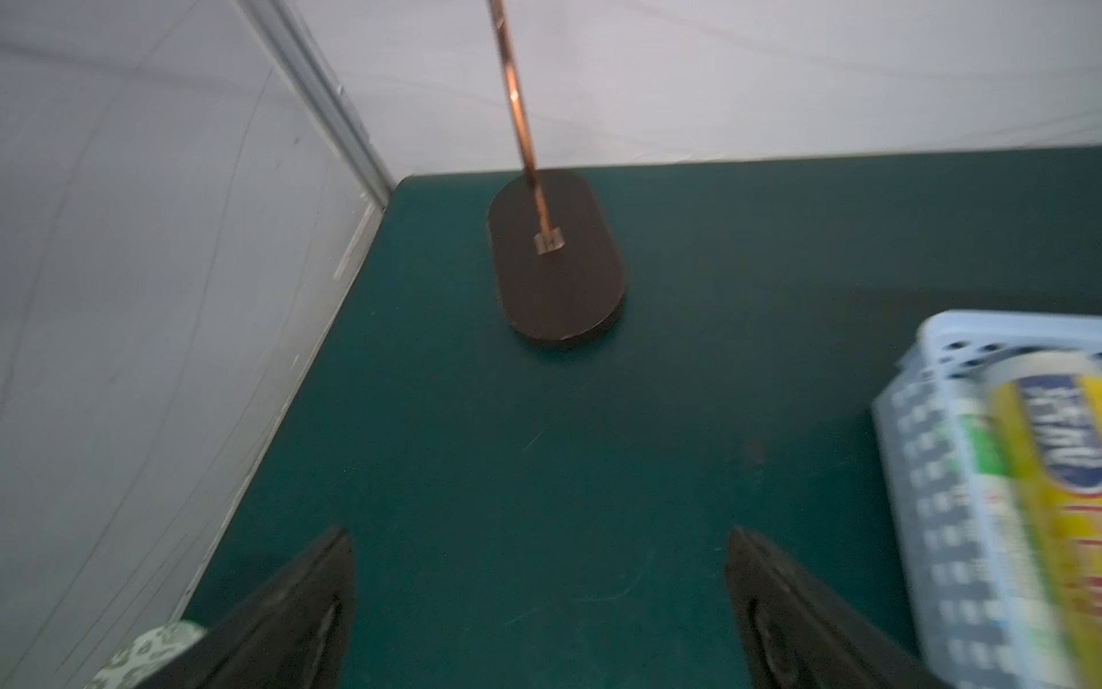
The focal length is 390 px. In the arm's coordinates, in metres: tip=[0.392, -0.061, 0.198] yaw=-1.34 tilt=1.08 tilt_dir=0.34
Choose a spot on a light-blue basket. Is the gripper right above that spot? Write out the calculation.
Light-blue basket: pixel (970, 630)
Spot straight below the gripper: (604, 591)
Error right in the picture ≈ 0.158 m
Error up in the picture ≈ -0.019 m
Picture right, in the arm's axes = (cos(yaw), sin(yaw)) = (cos(-1.34), sin(-1.34)) = (0.229, -0.973)
Picture up, in the arm's axes = (-sin(yaw), cos(yaw)) = (0.973, 0.229)
Move = error right · picture right + error up · picture up = 0.158 · (0.229, -0.973) + (-0.019) · (0.973, 0.229) = (0.018, -0.158) m
Goal = tip + move = (0.392, -0.061) + (0.018, -0.158) = (0.410, -0.219) m
Length of the move = √(0.018² + (-0.158)²) = 0.159 m
Lined up (within 0.02 m)? 0.159 ≥ 0.02, so no
